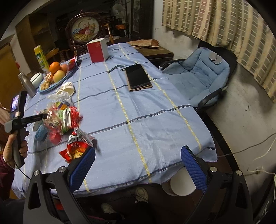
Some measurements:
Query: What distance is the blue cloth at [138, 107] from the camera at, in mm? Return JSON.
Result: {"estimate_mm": 335}
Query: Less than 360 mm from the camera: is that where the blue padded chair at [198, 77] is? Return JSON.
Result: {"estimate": false}
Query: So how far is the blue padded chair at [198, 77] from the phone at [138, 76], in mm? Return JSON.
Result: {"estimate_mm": 757}
